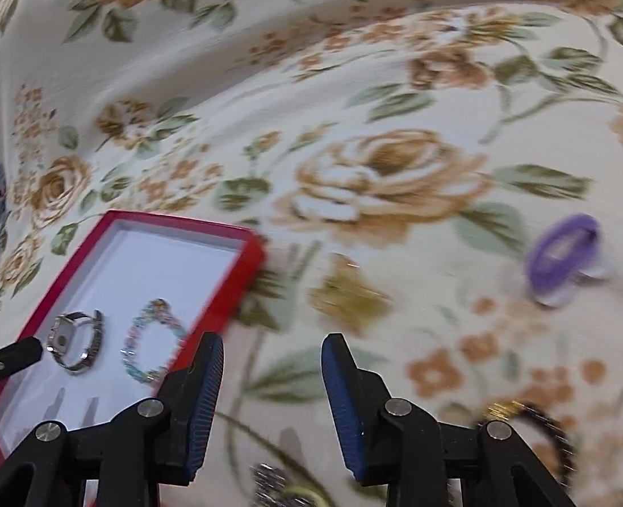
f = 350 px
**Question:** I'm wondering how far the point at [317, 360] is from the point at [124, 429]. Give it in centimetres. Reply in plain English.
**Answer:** The distance from the point at [124, 429] to the point at [317, 360] is 13.4 centimetres.

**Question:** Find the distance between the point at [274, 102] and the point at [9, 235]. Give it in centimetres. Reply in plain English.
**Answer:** The straight-line distance between the point at [274, 102] and the point at [9, 235] is 60.6 centimetres.

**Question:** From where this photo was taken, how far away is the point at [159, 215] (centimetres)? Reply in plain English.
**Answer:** The point at [159, 215] is at a depth of 29.0 centimetres.

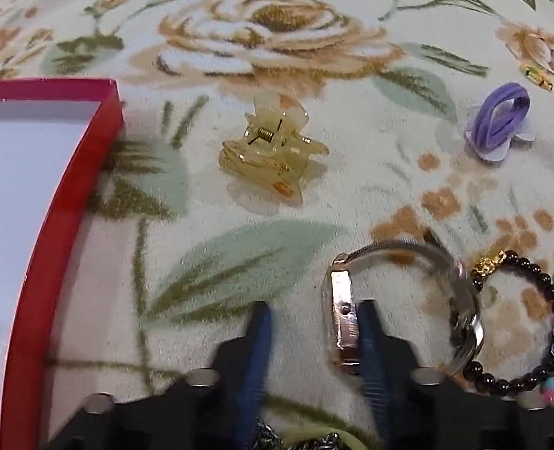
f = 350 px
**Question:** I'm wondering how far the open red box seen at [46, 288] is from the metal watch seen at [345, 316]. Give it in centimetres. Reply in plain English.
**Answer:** The distance from the metal watch seen at [345, 316] to the open red box seen at [46, 288] is 8.9 centimetres.

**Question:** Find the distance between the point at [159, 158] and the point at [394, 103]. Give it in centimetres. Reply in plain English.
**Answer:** The straight-line distance between the point at [159, 158] and the point at [394, 103] is 9.4 centimetres.

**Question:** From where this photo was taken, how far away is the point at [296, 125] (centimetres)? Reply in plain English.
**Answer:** The point at [296, 125] is at a depth of 12.5 centimetres.

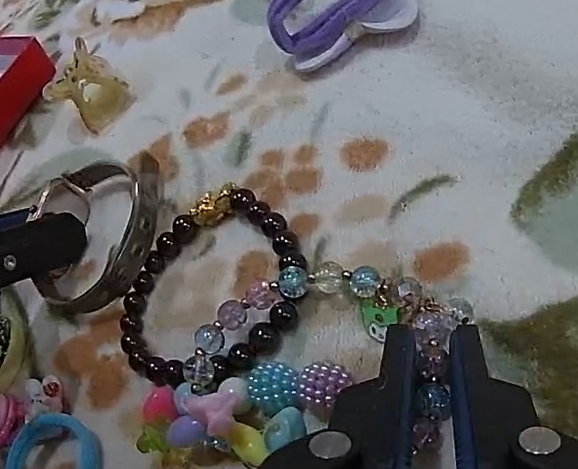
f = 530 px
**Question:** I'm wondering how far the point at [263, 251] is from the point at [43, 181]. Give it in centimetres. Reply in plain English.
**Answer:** The distance from the point at [43, 181] to the point at [263, 251] is 13.2 centimetres.

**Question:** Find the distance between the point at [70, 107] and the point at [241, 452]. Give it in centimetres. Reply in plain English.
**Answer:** The straight-line distance between the point at [70, 107] and the point at [241, 452] is 20.3 centimetres.

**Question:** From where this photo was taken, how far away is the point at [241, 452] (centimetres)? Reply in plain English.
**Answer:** The point at [241, 452] is at a depth of 11.4 centimetres.

